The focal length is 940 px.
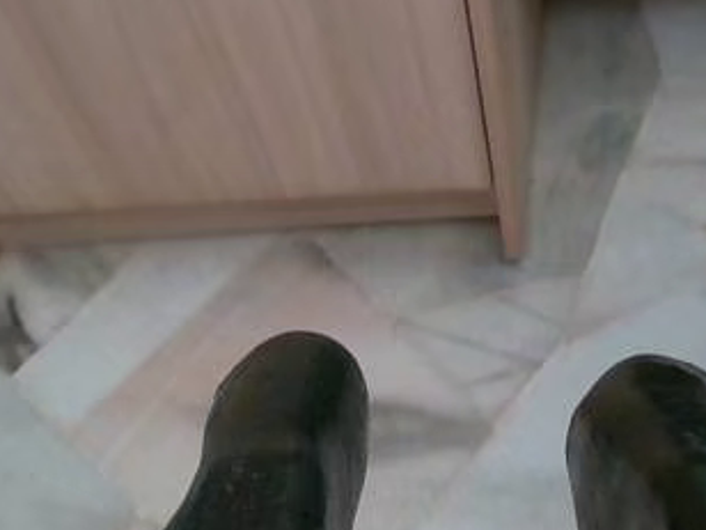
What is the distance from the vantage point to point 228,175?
2.699 ft

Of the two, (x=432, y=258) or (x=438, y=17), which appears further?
(x=432, y=258)

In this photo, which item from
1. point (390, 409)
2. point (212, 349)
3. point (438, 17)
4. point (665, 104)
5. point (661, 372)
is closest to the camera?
point (661, 372)

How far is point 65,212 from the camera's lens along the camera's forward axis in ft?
2.922

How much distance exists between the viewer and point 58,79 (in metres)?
0.773

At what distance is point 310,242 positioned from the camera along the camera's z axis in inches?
36.17

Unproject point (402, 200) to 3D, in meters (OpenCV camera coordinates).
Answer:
(0.045, -0.055, 0.819)

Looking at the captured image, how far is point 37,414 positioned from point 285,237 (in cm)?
28.6

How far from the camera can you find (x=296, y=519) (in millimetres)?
66

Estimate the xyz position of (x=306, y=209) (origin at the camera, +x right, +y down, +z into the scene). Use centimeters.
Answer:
(-4.1, -4.8, 84.8)

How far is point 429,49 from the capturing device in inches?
27.18

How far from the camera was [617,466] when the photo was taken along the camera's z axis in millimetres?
84

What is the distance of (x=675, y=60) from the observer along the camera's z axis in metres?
0.985

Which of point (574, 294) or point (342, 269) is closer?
point (574, 294)

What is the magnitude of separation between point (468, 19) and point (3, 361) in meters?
0.547

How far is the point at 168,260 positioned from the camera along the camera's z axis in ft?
3.104

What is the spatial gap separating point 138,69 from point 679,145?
508 millimetres

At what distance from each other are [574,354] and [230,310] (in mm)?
324

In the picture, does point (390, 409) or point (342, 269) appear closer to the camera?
point (390, 409)

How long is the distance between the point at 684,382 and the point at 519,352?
696 millimetres

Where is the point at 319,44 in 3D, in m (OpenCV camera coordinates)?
(-0.023, -0.161, 0.706)

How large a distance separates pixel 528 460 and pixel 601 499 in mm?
631

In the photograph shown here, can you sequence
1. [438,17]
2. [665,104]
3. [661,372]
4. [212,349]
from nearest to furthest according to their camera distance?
[661,372] → [438,17] → [212,349] → [665,104]
